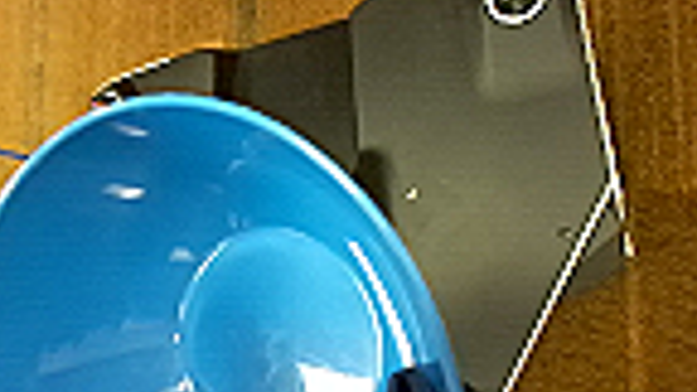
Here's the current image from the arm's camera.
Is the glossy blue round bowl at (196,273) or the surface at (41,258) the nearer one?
surface at (41,258)
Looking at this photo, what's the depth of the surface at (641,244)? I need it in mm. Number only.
592
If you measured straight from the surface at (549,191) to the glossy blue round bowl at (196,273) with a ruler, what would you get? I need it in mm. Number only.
305
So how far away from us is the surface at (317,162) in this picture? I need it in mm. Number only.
134
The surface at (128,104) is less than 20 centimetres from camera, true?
Yes.
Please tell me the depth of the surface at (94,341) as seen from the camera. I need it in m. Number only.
0.179
